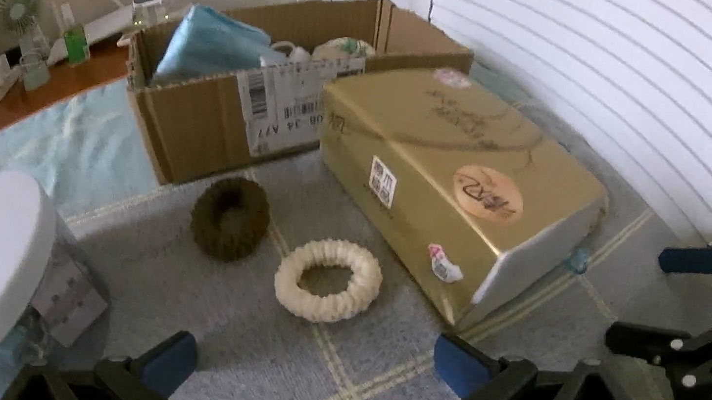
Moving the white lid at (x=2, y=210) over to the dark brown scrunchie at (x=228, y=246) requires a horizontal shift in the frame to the right.
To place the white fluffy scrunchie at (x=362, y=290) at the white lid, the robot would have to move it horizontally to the left in the image.
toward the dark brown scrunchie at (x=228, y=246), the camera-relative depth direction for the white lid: farther
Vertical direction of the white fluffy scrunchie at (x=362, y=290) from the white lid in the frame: down
